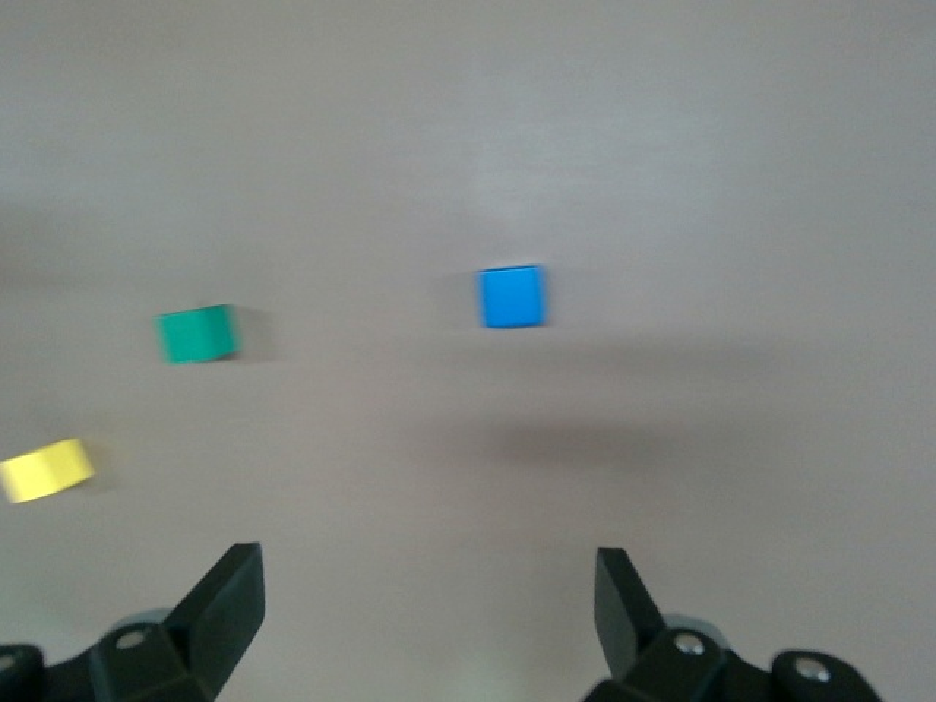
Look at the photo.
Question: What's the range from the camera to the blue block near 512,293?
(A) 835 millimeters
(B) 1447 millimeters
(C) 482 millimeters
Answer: C

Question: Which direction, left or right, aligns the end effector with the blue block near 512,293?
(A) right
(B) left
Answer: A

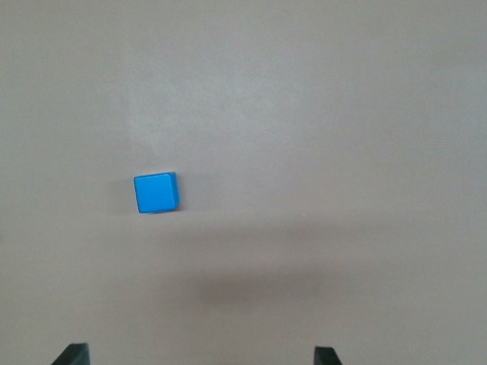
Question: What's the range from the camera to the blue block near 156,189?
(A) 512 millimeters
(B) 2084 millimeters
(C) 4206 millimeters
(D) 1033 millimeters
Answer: A

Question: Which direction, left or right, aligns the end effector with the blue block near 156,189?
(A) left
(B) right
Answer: A

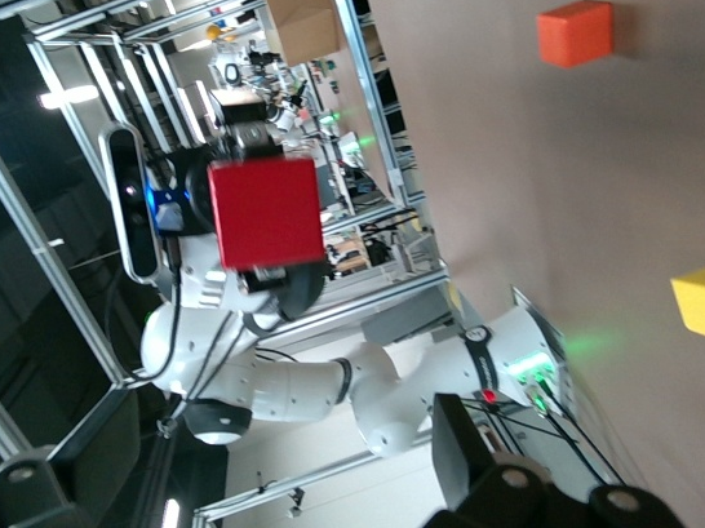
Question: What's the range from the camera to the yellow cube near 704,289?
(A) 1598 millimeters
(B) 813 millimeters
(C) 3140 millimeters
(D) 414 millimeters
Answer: D

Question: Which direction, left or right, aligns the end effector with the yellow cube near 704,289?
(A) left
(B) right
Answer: B

